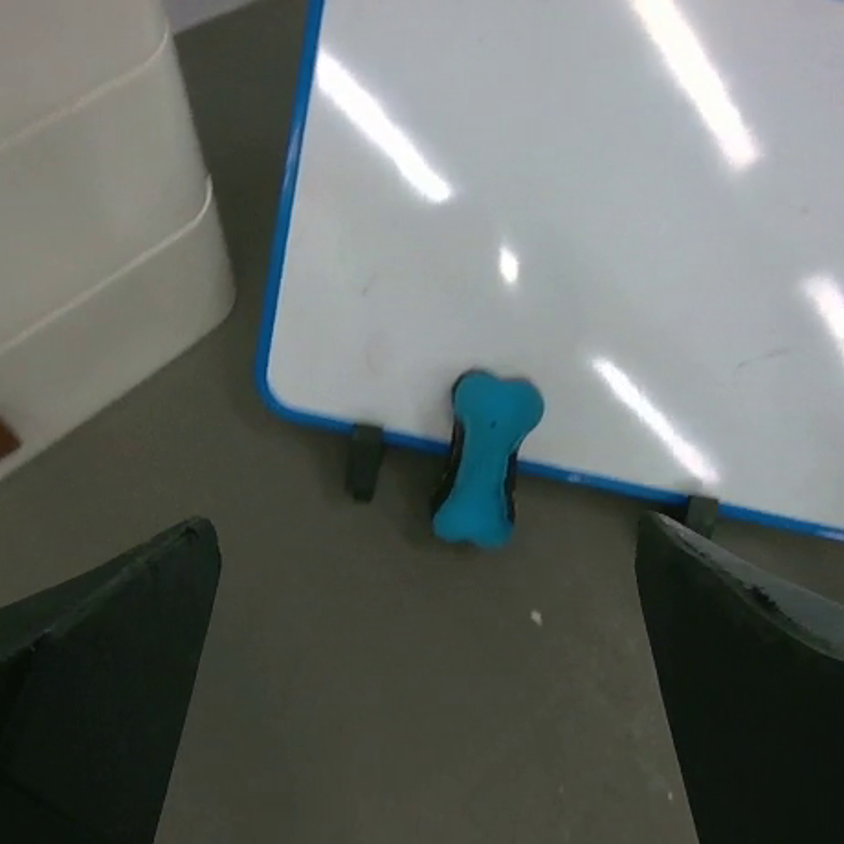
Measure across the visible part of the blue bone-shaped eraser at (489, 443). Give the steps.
True span ~ 7.0 cm
Opposite edges: (472, 543), (501, 378)
Span in the image = sqrt((501 - 472)**2 + (543 - 378)**2) = 168 px
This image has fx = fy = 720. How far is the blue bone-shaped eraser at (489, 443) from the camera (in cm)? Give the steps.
Depth = focal length * true span / span in the image = 720 * 7.0 / 168 = 30.0 cm
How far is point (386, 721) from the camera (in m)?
0.294
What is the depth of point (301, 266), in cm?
30.1
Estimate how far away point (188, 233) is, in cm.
29.3
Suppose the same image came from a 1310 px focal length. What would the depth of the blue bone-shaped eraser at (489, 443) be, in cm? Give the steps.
Depth = focal length * true span / span in the image = 1310 * 7.0 / 168 = 54.6 cm
